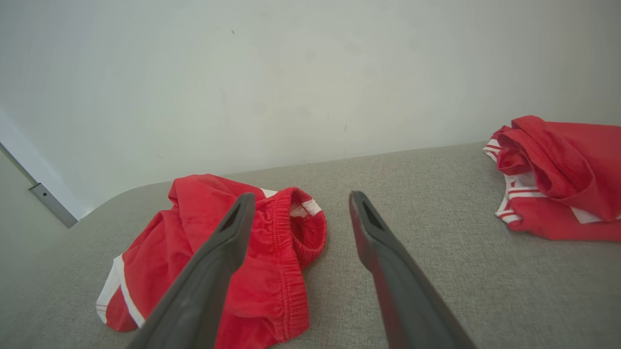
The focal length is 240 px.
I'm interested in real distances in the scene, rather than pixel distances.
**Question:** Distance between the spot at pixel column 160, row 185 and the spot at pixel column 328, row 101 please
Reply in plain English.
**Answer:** ~39.5cm

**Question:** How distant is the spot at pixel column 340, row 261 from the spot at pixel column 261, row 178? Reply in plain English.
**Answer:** Somewhere around 22.4cm.

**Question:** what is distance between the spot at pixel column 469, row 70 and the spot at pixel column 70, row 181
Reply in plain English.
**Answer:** Around 130.5cm, point to point.

